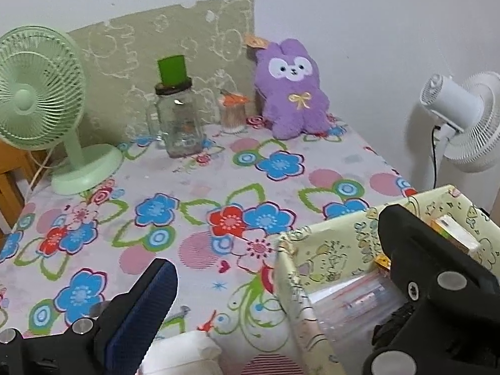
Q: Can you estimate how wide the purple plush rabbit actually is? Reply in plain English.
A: roughly 11.9cm
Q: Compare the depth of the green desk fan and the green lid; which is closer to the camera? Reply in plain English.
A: The green desk fan.
